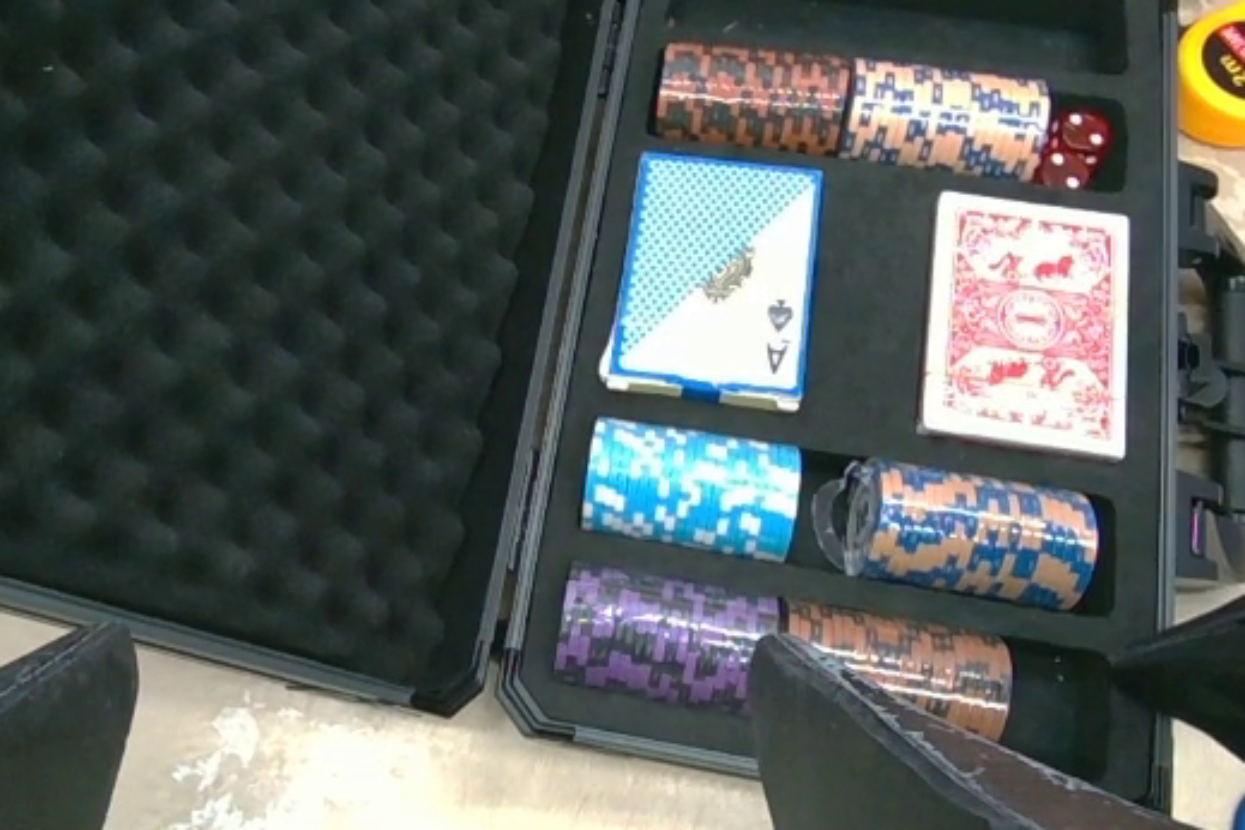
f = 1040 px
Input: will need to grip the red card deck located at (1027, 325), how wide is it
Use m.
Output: 0.066 m
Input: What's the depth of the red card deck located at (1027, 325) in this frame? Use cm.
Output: 35.0 cm
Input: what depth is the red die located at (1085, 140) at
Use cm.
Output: 38.3 cm
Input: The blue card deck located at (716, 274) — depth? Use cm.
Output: 36.2 cm
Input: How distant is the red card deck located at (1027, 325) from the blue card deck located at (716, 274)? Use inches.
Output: 4.2 in
